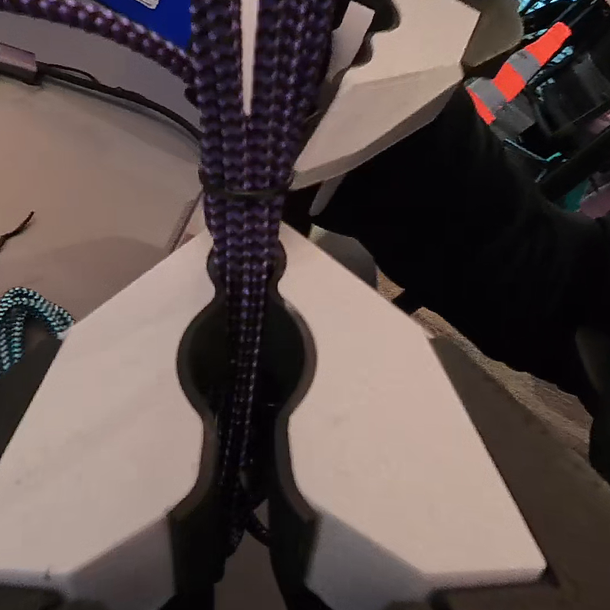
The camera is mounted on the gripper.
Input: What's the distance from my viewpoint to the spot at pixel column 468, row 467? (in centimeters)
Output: 7.7 centimetres
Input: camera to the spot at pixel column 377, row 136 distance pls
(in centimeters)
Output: 13.8 centimetres
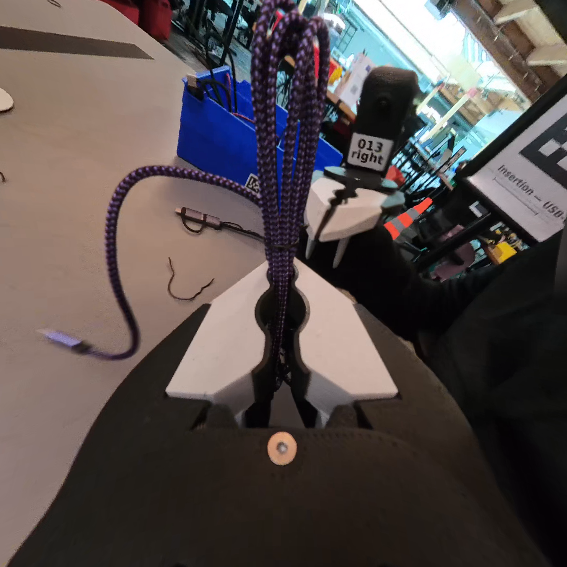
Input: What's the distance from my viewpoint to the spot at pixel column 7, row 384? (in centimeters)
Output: 14.9 centimetres
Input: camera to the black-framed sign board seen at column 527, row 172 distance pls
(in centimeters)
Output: 44.1 centimetres
